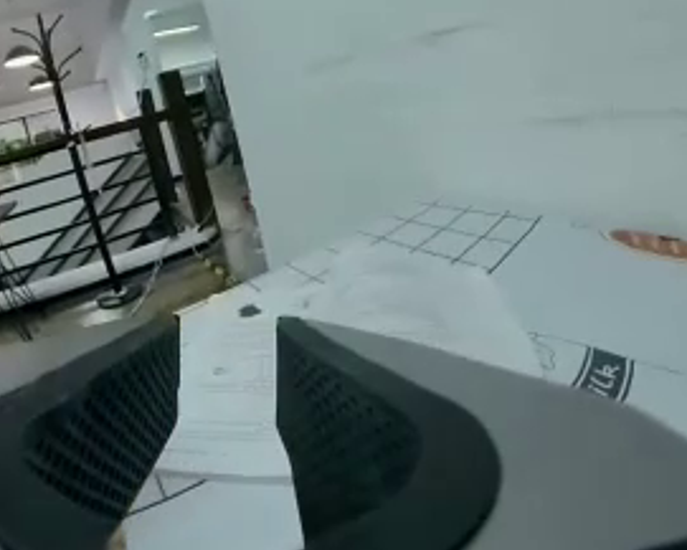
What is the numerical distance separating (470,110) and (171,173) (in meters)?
2.514

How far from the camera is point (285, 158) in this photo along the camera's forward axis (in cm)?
117.3

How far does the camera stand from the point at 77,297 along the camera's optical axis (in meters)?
2.247

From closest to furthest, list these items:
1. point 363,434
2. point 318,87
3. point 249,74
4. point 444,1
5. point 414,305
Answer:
point 363,434 < point 414,305 < point 444,1 < point 318,87 < point 249,74

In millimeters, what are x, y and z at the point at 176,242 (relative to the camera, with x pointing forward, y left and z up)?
(2635, 1197, 191)

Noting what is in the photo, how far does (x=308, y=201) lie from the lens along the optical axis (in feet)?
3.873

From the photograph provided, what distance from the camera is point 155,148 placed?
2.406 meters

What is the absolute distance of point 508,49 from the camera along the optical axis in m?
0.503

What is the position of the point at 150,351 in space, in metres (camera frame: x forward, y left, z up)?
(0.097, 0.049, -0.023)

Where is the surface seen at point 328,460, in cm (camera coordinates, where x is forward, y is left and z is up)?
(10.4, 0.2, -4.8)

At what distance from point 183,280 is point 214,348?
210.0 cm

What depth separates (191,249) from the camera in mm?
2651

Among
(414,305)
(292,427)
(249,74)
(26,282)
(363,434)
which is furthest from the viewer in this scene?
(26,282)

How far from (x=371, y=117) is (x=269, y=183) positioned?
0.648 meters

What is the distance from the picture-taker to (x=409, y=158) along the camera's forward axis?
30.18 inches

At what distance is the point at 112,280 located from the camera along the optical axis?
2.182 meters

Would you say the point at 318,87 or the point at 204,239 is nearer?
the point at 318,87

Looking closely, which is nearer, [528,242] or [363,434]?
[363,434]

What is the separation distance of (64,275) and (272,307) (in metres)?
2.485

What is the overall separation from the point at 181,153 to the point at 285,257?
147.3cm

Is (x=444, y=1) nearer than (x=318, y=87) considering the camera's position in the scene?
Yes

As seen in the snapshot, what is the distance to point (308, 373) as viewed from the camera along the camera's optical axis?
0.344ft

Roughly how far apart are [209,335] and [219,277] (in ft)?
6.448
